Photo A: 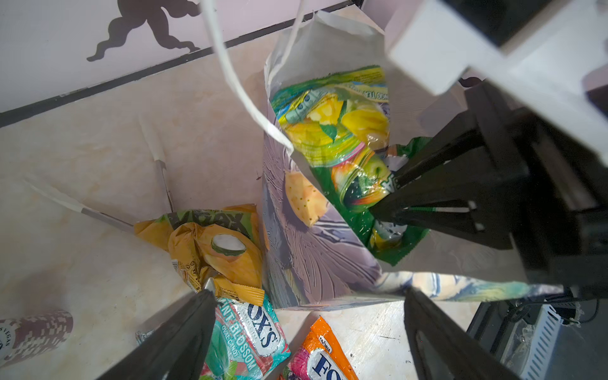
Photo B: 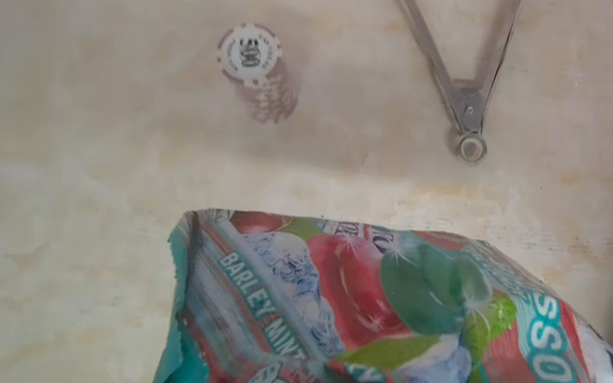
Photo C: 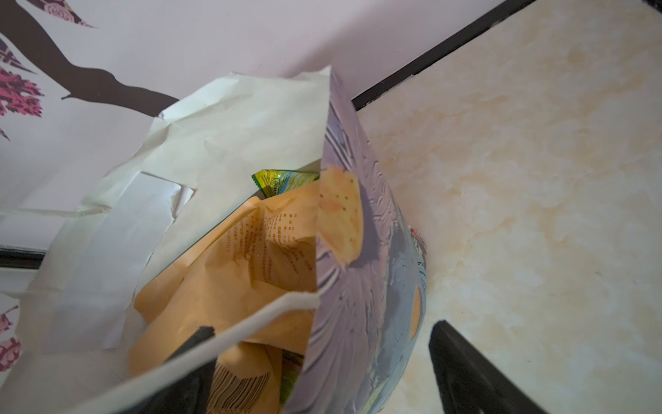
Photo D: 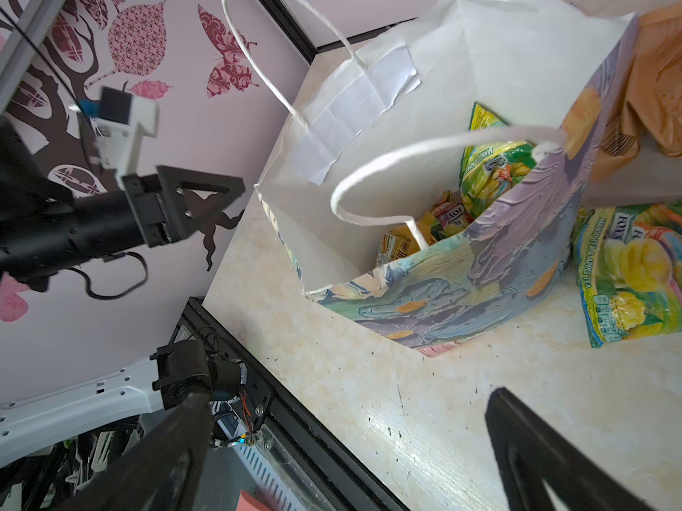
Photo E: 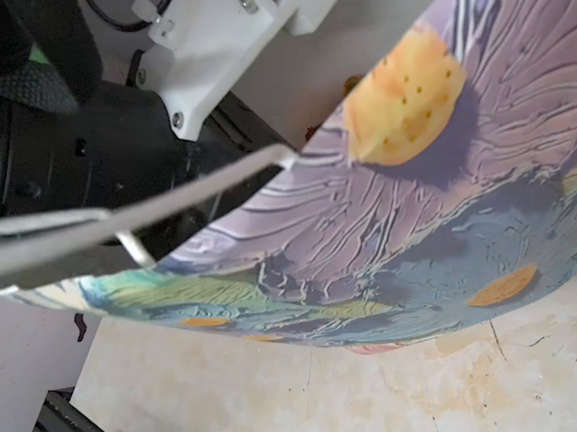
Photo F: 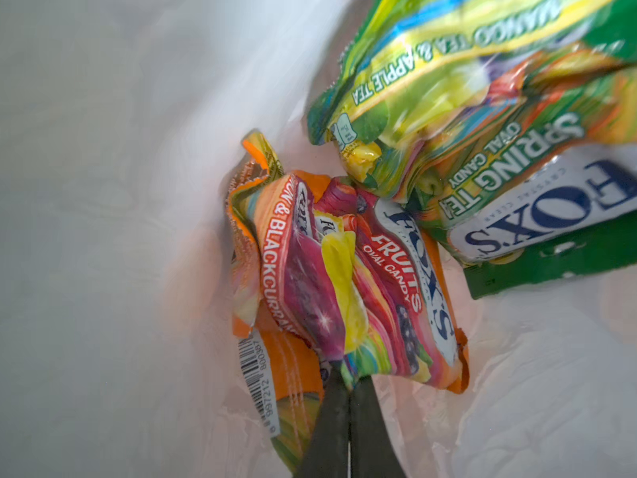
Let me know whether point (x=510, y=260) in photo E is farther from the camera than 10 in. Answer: nope
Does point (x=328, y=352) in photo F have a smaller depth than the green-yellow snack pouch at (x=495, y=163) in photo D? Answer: yep
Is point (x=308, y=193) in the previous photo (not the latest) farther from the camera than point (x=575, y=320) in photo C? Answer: nope
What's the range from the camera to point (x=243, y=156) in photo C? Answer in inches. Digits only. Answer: 7
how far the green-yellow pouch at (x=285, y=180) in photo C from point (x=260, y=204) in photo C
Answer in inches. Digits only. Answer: 1
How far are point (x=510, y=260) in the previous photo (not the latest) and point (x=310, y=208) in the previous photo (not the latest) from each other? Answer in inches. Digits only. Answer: 4
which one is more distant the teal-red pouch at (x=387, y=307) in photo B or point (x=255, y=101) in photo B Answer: point (x=255, y=101) in photo B
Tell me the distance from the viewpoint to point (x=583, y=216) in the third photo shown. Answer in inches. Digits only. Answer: 9
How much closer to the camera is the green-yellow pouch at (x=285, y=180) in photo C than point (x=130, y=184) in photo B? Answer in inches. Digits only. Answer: 6
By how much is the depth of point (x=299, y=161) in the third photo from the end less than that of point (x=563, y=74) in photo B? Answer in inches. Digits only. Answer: 3
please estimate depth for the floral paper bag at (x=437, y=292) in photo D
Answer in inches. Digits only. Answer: 7
